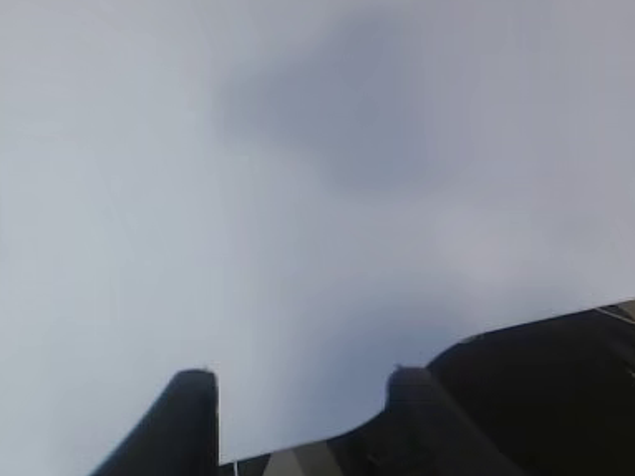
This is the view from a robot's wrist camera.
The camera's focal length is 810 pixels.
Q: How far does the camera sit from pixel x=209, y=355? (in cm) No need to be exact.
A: 30 cm
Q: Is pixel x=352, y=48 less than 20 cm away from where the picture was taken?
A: No
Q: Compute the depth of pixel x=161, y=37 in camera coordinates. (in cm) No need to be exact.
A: 29 cm
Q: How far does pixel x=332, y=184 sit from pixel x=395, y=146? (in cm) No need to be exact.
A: 3 cm
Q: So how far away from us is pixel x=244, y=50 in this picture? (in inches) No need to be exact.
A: 11 in
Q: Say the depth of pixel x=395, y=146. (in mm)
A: 303 mm
